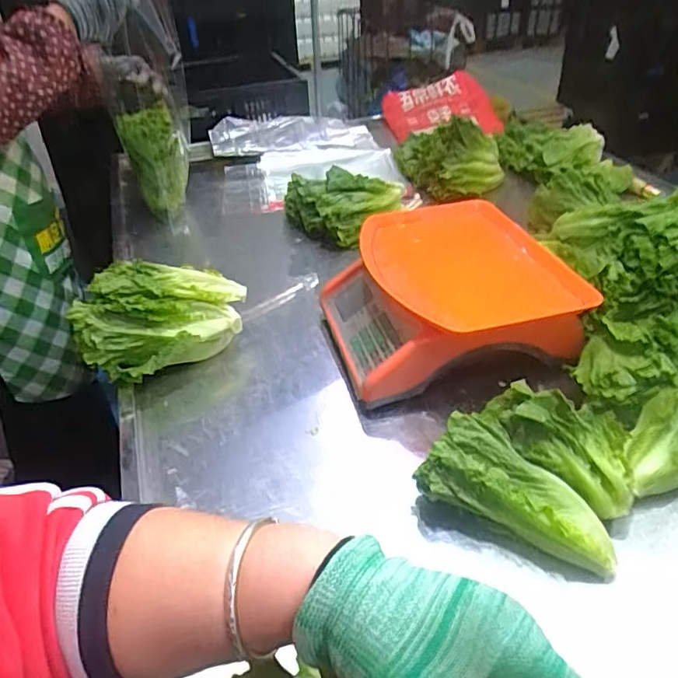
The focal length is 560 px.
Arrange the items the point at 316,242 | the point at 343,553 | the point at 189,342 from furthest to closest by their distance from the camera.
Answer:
the point at 316,242 > the point at 189,342 > the point at 343,553

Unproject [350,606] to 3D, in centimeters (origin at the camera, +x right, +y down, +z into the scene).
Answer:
(0.4, 10.6, 22.2)

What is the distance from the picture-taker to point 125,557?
262mm

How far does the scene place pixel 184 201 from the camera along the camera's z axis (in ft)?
4.07

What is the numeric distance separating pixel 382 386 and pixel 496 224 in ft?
1.01

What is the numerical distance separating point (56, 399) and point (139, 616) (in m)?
1.02

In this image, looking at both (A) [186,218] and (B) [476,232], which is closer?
(B) [476,232]

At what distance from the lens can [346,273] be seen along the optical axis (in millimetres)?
809

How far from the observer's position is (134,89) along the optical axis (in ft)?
3.96

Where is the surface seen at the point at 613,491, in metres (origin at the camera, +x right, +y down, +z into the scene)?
(0.258, 0.143, 0.525)

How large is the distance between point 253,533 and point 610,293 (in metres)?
0.57

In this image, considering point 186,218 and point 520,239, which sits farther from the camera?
point 186,218

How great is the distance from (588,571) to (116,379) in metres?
0.56

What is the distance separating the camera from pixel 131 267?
2.376ft

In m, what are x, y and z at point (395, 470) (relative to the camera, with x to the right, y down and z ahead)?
(0.074, 0.173, 0.731)

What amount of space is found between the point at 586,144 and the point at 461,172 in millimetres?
327

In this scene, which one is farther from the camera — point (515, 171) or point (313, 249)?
point (515, 171)

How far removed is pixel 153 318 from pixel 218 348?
0.11m

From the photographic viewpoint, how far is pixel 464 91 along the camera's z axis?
1.62 meters

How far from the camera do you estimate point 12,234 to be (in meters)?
0.99

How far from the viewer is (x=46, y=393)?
44.14 inches

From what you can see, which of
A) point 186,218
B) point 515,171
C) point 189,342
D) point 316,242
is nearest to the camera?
point 189,342

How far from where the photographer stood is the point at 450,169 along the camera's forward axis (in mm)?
1136
